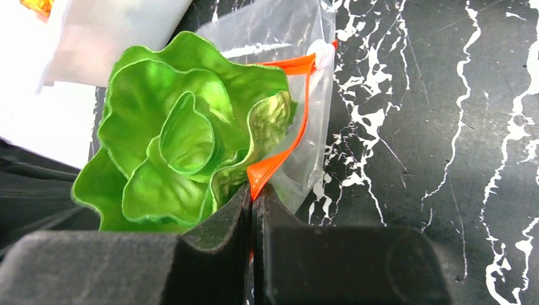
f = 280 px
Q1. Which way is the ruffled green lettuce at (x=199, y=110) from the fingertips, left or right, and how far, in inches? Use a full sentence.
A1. The left/right displacement of the ruffled green lettuce at (x=199, y=110) relative to the tool tip is 1.1 inches to the left.

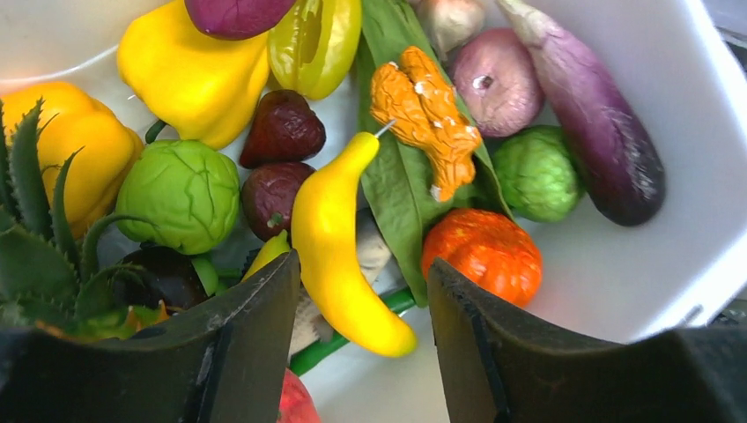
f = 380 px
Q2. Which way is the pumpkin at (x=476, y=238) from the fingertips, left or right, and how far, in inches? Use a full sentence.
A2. The left/right displacement of the pumpkin at (x=476, y=238) relative to the tool tip is 2.7 inches to the right.

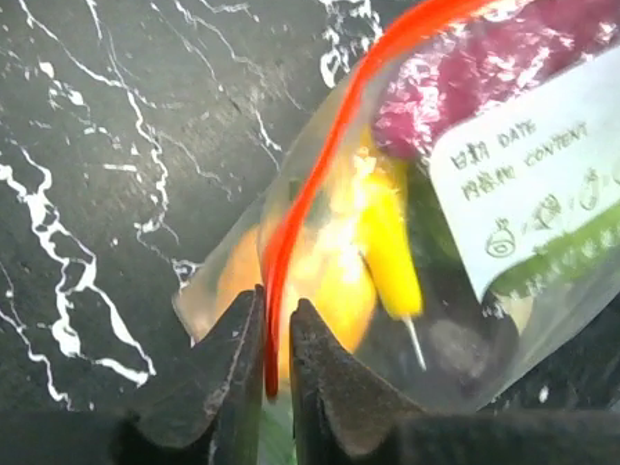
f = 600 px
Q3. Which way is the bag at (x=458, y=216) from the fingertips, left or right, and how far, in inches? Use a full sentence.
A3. The left/right displacement of the bag at (x=458, y=216) relative to the tool tip is 2.3 inches to the right.

